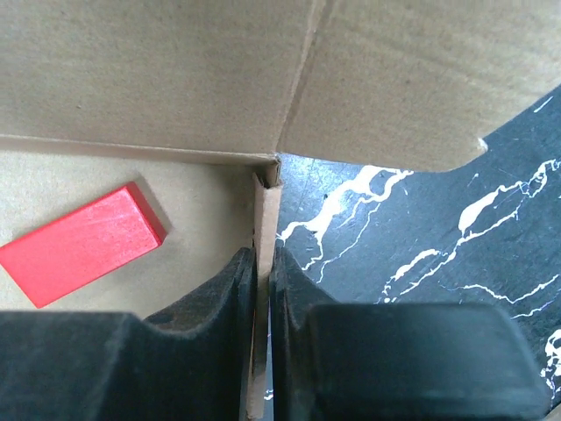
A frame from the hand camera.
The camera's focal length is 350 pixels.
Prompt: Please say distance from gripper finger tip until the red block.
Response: 7.9 centimeters, roughly.

